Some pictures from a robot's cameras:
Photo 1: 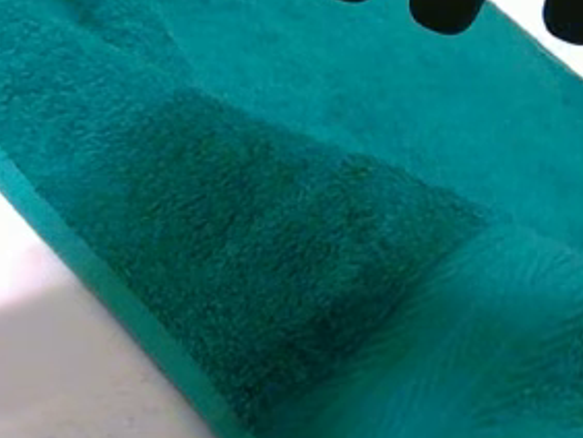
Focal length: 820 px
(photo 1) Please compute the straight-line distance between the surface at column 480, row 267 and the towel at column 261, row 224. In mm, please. 59 millimeters
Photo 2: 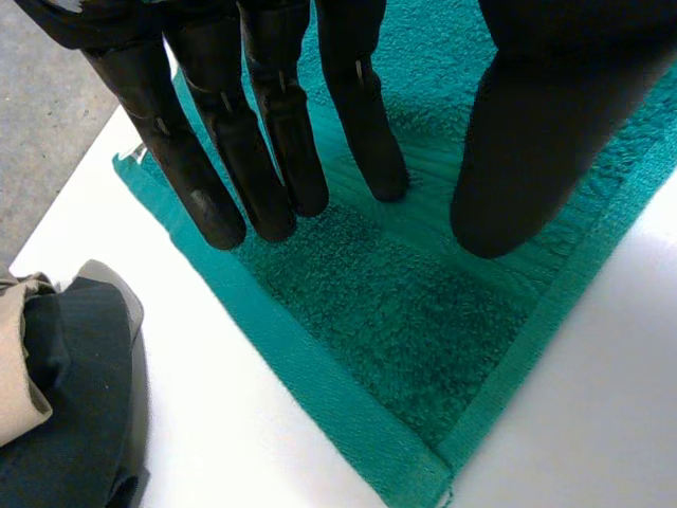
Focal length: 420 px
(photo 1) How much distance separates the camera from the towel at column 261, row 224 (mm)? 213 millimeters
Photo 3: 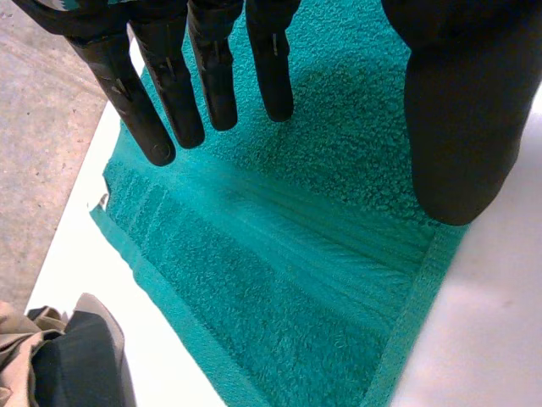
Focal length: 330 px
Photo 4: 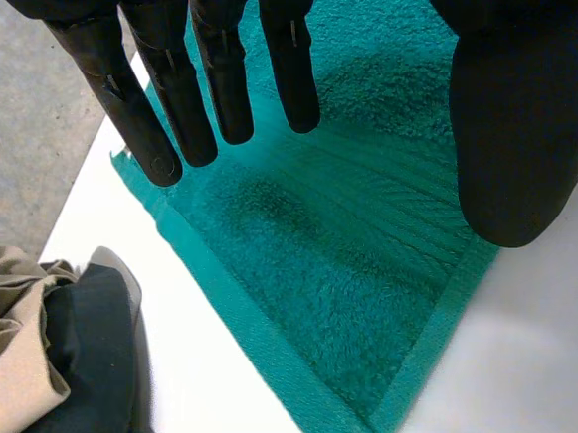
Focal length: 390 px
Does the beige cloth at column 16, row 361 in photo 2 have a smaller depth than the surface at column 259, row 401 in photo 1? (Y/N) Y
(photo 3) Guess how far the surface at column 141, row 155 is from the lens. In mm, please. 304 millimeters
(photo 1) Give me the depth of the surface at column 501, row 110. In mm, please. 383 millimeters
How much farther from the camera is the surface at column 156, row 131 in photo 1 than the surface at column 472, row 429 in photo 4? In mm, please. 121 millimeters
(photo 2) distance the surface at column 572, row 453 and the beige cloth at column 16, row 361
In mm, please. 167 millimeters
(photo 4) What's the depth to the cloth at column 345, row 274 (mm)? 135 millimeters
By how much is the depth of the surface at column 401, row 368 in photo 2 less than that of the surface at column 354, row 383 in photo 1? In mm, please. 84 millimeters
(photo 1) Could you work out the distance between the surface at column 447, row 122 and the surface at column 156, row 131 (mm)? 167 millimeters
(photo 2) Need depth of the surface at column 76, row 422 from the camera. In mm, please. 145 millimeters
